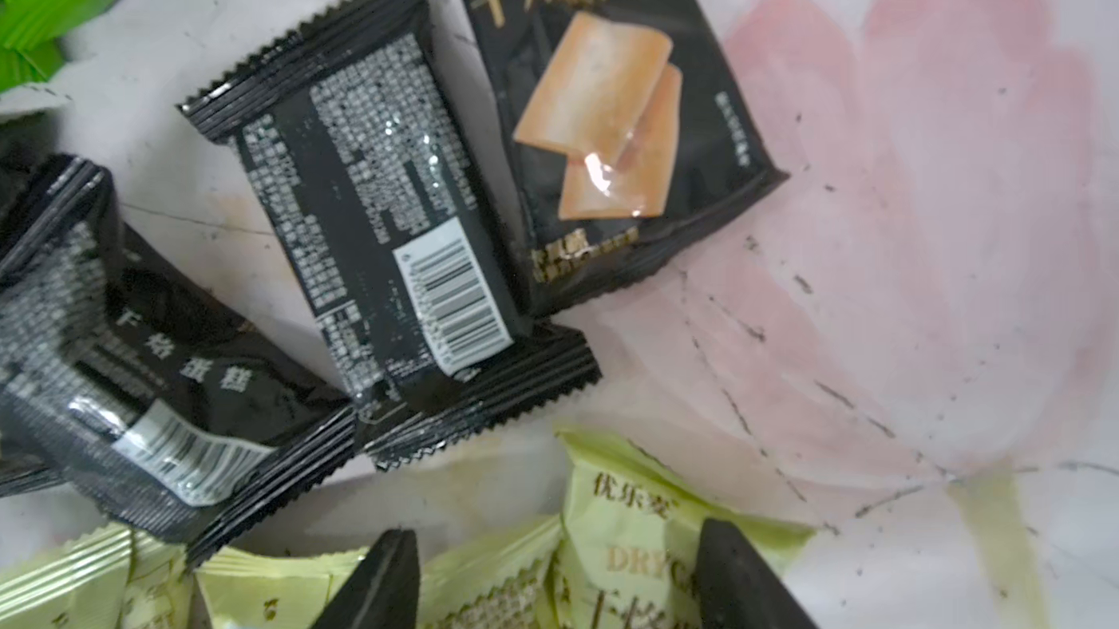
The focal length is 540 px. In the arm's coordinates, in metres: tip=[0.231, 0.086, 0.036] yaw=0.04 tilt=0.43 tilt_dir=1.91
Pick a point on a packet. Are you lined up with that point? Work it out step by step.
Packet: at (635, 155)
Spot straight below the gripper: (558, 536)
Error right in the picture ≈ 0.014 m
Error up in the picture ≈ 0.066 m
Picture right, in the arm's axes = (cos(yaw), sin(yaw)) = (cos(0.04), sin(0.04)) = (0.999, 0.040)
Picture up, in the arm's axes = (-sin(yaw), cos(yaw)) = (-0.040, 0.999)
Move = error right × picture right + error up × picture up = 0.014 × (0.999, 0.040) + 0.066 × (-0.040, 0.999) = (0.011, 0.066) m
New position = tip + move = (0.231, 0.086) + (0.011, 0.066) = (0.242, 0.152) m
Distance to move = √(0.011² + 0.066²) = 0.067 m
Lined up (within 0.02 m)? 0.067 ≥ 0.02, so no
